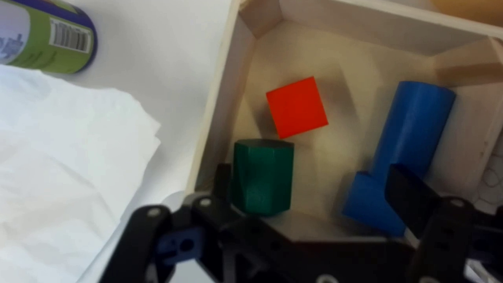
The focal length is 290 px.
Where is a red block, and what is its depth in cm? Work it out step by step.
Pixel: (297, 107)
Opposite edges: (272, 116), (321, 100)
Apparent size = √((321 - 272)² + (116 - 100)²) = 52 px
True size ≈ 3.1 cm
Distance = focal length × true size / apparent size = 290 × 3.1 / 52 = 17.3 cm
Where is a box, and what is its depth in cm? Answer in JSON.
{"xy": [353, 24], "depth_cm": 16.8}
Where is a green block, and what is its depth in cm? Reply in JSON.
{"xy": [262, 177], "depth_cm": 17.1}
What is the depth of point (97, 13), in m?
0.23
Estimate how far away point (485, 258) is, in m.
0.12
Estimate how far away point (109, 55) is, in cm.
22.9
